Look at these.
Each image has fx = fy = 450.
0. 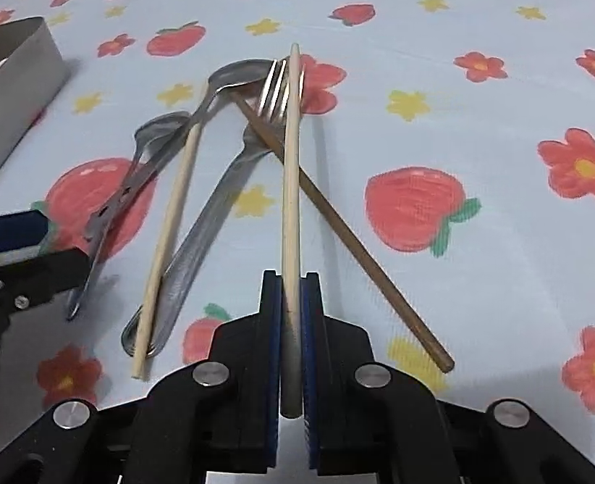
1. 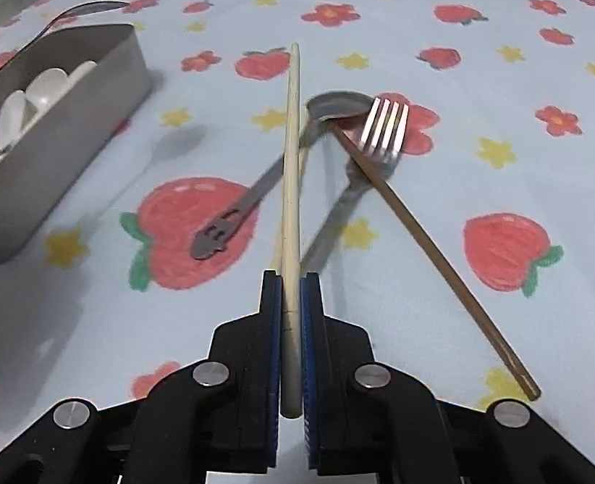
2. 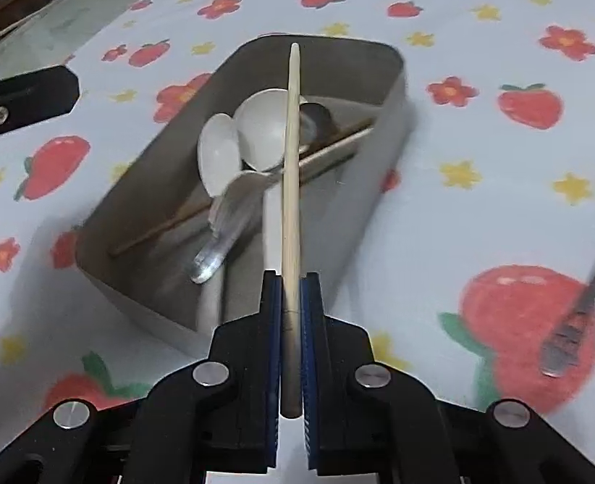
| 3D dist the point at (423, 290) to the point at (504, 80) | 19 centimeters |
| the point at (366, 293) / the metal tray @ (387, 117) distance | 9 centimeters |
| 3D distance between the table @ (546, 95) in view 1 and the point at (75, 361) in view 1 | 35 centimeters |
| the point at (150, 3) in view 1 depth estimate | 48 centimeters |
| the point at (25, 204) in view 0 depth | 23 centimeters |
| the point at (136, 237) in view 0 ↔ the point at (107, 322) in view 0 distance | 5 centimeters |
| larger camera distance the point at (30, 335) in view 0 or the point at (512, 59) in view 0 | the point at (512, 59) in view 0 |
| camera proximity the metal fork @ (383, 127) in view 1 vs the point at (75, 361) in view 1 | the point at (75, 361) in view 1 |
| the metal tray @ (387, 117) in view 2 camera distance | 23 centimeters |
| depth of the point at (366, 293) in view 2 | 23 centimeters |
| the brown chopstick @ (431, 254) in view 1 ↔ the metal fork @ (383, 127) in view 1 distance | 9 centimeters |
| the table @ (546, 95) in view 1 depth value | 28 centimeters |
